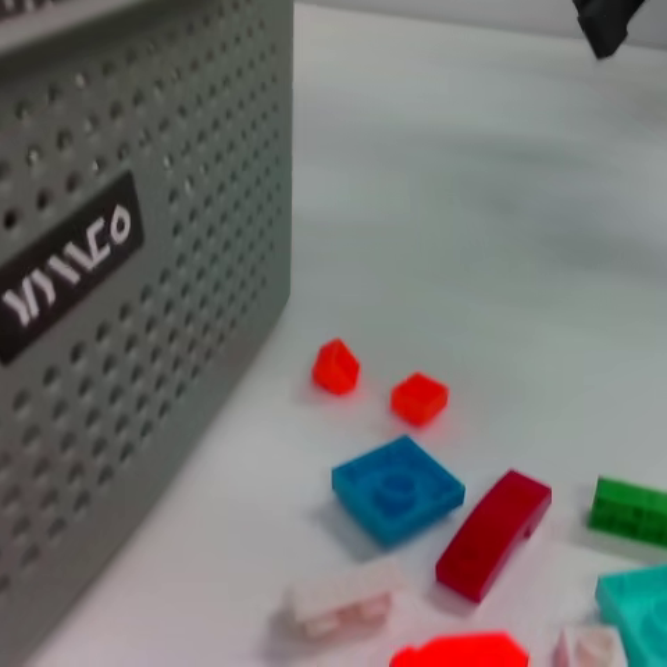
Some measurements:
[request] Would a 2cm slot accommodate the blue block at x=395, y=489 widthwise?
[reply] No
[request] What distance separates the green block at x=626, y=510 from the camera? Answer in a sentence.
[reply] The camera is separated from the green block at x=626, y=510 by 26.9cm.
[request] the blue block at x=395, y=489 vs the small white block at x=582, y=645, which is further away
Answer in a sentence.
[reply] Of the two, the blue block at x=395, y=489 and the small white block at x=582, y=645, the farther is the blue block.
